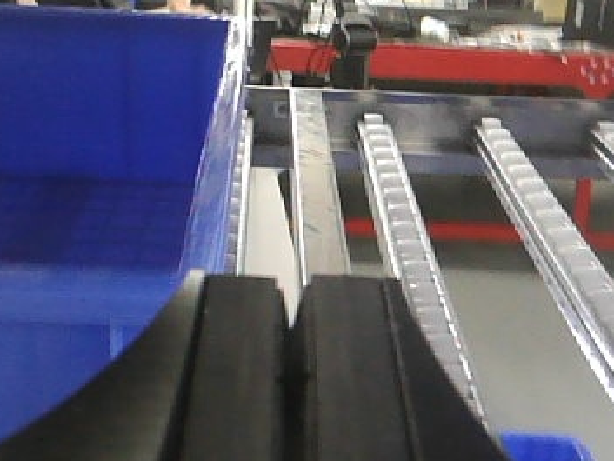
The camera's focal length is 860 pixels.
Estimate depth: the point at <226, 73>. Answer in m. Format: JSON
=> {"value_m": 0.587}
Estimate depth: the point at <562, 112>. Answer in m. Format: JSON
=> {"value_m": 1.011}
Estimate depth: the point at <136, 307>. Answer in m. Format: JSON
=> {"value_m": 0.325}
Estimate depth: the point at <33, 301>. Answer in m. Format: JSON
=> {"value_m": 0.327}
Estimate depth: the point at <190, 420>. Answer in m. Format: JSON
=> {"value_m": 0.091}
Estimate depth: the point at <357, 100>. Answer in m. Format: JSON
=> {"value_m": 0.976}
